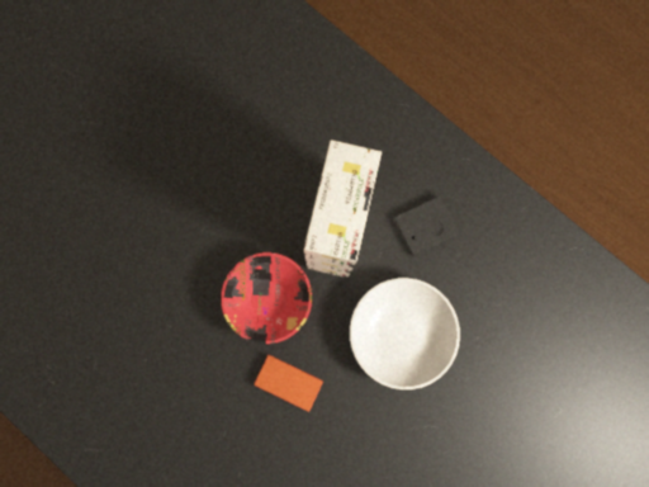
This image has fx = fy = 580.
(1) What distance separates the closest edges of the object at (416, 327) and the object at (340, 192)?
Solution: 3.6 cm.
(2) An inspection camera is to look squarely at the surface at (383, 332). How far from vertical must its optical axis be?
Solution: 1°.
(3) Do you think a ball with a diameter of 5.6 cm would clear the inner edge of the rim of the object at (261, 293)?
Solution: Yes.
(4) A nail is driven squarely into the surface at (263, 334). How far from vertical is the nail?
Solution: 49°.
